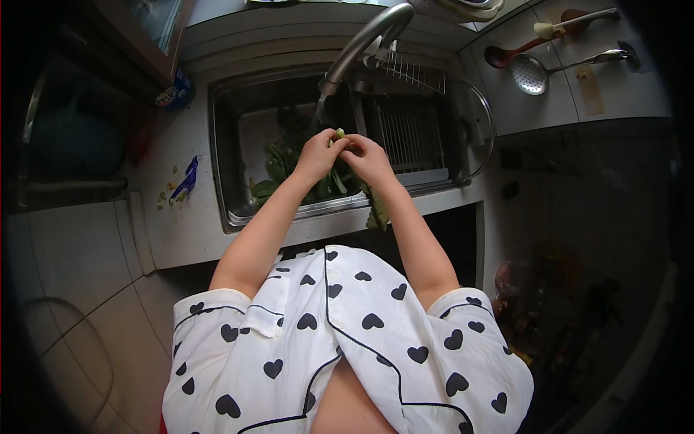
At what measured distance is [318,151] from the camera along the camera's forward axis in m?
0.368

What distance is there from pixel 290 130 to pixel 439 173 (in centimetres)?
51.0

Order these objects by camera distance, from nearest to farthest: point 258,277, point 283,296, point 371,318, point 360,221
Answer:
point 371,318 < point 283,296 < point 258,277 < point 360,221

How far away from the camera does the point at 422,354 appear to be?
0.182 meters

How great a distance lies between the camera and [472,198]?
642mm

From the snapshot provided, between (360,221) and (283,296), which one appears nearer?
(283,296)

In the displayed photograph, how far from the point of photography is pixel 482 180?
0.656 m

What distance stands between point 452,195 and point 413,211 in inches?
14.12

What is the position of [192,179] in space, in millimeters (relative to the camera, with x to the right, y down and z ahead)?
(-374, -80, 459)

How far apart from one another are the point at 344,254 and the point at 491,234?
0.639 metres

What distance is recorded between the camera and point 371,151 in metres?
0.386

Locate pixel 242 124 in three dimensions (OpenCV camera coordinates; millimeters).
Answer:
(-335, -292, 651)

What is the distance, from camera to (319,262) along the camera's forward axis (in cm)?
33.9

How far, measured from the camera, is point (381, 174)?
37.0 cm

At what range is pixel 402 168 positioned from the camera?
707 millimetres

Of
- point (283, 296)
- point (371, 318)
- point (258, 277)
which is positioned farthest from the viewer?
point (258, 277)

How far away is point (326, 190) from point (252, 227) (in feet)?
1.278

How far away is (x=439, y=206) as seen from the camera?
0.613m

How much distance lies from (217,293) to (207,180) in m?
0.345

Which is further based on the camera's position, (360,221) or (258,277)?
(360,221)

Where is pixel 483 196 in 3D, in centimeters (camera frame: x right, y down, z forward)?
(49.6, -5.2, 66.2)

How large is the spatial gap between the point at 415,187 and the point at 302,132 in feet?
1.335
